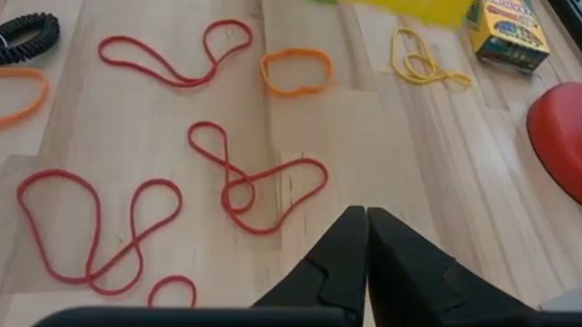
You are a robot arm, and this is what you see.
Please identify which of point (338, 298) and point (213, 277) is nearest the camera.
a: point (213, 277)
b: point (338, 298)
b: point (338, 298)
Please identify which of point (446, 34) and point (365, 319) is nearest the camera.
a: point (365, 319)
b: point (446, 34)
a: point (365, 319)
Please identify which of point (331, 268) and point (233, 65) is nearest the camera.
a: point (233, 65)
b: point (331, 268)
b: point (331, 268)
